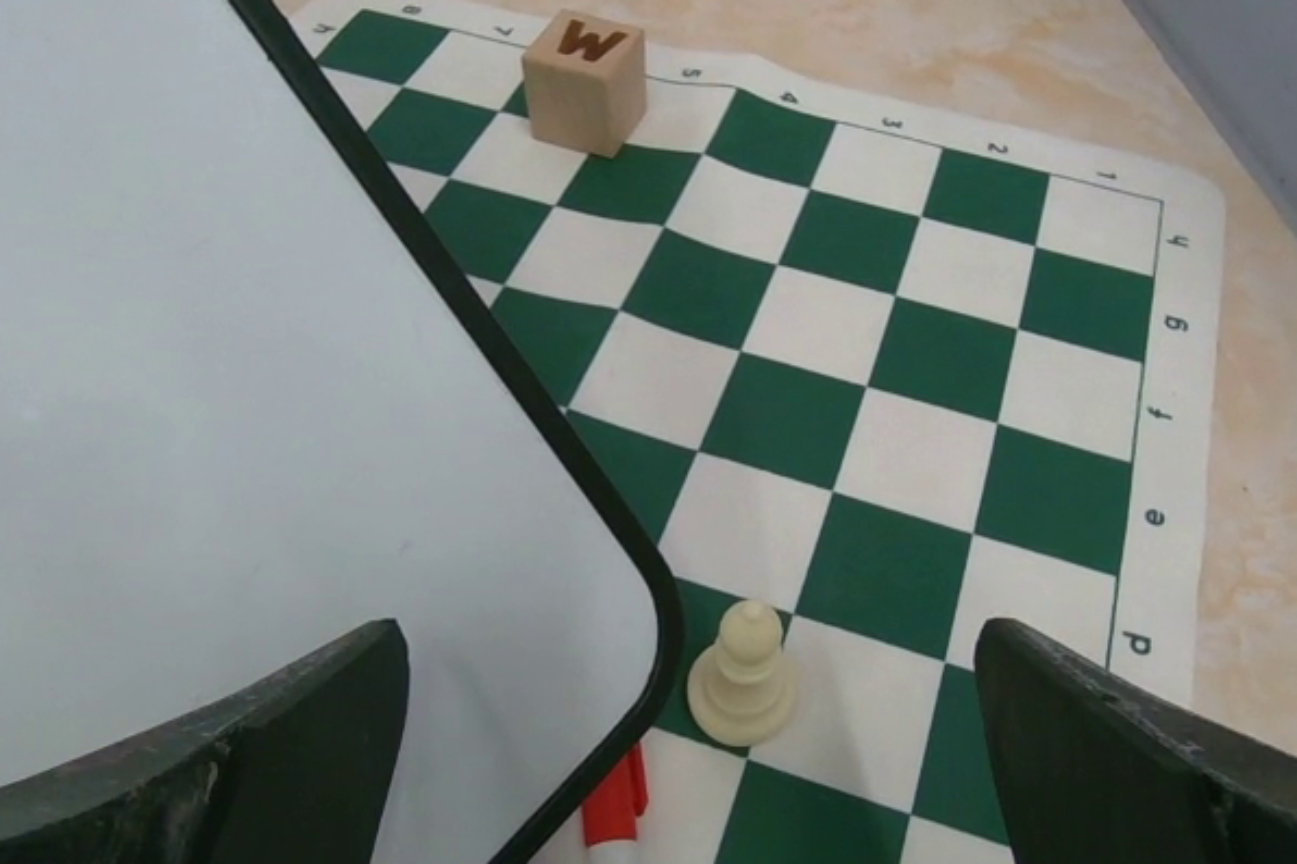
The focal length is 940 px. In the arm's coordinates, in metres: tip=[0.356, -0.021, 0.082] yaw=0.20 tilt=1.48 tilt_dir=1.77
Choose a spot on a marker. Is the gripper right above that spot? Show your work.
Marker: at (614, 806)
Spot straight below the gripper: (695, 782)
Offset right in the picture ≈ -0.016 m
Offset up in the picture ≈ -0.008 m
Picture right, in the arm's axes = (cos(yaw), sin(yaw)) = (cos(0.20), sin(0.20)) = (0.980, 0.199)
Picture up, in the arm's axes = (-sin(yaw), cos(yaw)) = (-0.199, 0.980)
Move = offset right × picture right + offset up × picture up = -0.016 × (0.980, 0.199) + (-0.008) × (-0.199, 0.980) = (-0.014, -0.011) m
Goal = tip + move = (0.356, -0.021) + (-0.014, -0.011) = (0.342, -0.032) m
Distance to move = √((-0.014)² + (-0.011)²) = 0.018 m
Lined up (within 0.02 m)? 0.018 < 0.02, so yes
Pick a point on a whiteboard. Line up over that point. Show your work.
Whiteboard: at (173, 447)
Spot straight below the gripper: (695, 782)
Offset right in the picture ≈ -0.079 m
Offset up in the picture ≈ 0.020 m
Picture right, in the arm's axes = (cos(yaw), sin(yaw)) = (cos(0.20), sin(0.20)) = (0.980, 0.199)
Picture up, in the arm's axes = (-sin(yaw), cos(yaw)) = (-0.199, 0.980)
Move = offset right × picture right + offset up × picture up = -0.079 × (0.980, 0.199) + 0.020 × (-0.199, 0.980) = (-0.081, 0.004) m
Goal = tip + move = (0.356, -0.021) + (-0.081, 0.004) = (0.275, -0.017) m
Distance to move = √((-0.081)² + 0.004²) = 0.081 m
Lined up to begin with (within 0.02 m)? 0.081 ≥ 0.02, so no
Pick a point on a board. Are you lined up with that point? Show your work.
Board: at (858, 305)
Spot straight below the gripper: (695, 782)
Offset right in the picture ≈ 0.046 m
Offset up in the picture ≈ 0.142 m
Picture right, in the arm's axes = (cos(yaw), sin(yaw)) = (cos(0.20), sin(0.20)) = (0.980, 0.199)
Picture up, in the arm's axes = (-sin(yaw), cos(yaw)) = (-0.199, 0.980)
Move = offset right × picture right + offset up × picture up = 0.046 × (0.980, 0.199) + 0.142 × (-0.199, 0.980) = (0.017, 0.148) m
Goal = tip + move = (0.356, -0.021) + (0.017, 0.148) = (0.373, 0.127) m
Distance to move = √(0.017² + 0.148²) = 0.149 m
Lined up (within 0.02 m)? 0.149 ≥ 0.02, so no
